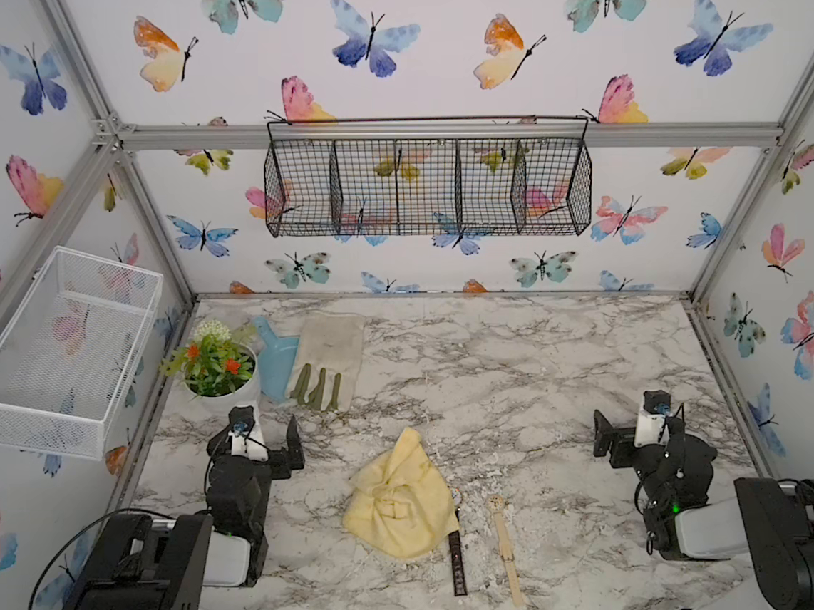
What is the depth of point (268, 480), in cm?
79.6
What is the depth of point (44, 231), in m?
0.77
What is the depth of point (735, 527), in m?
0.58
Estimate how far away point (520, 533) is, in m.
0.89
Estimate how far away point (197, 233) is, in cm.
113.9
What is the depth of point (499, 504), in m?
0.92
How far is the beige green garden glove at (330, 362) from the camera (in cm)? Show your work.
Endpoints: (300, 358), (359, 365)
Actual size ≈ 11.9 cm
Apparent size = sqrt((359 - 300)^2 + (365 - 358)^2) = 59 px
Focal length ≈ 540 px
Depth = focal length * actual size / apparent size = 540 * 11.9 / 59 = 108.9 cm
